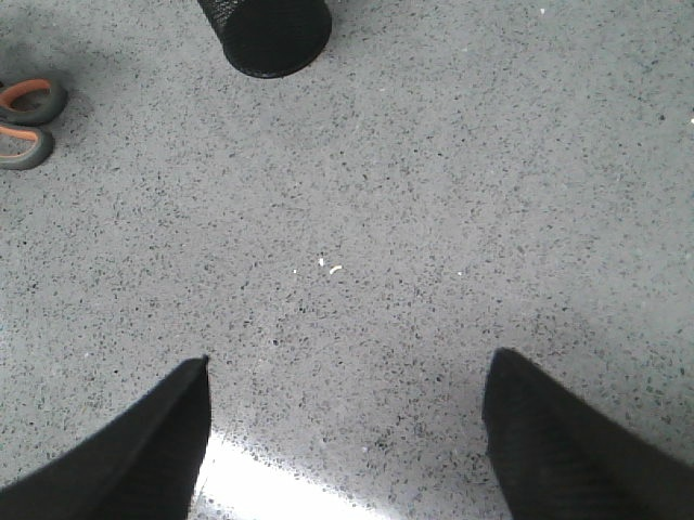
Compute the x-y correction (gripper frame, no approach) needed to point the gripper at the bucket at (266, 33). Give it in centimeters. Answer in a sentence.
To center the bucket at (266, 33) on the tool axis, the gripper moves 5.5 cm to the left and 8.1 cm up.
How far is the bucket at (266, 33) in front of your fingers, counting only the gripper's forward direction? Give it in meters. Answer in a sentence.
The forward distance from the fingertips along the gripper's axis to the bucket at (266, 33) is 0.300 m.
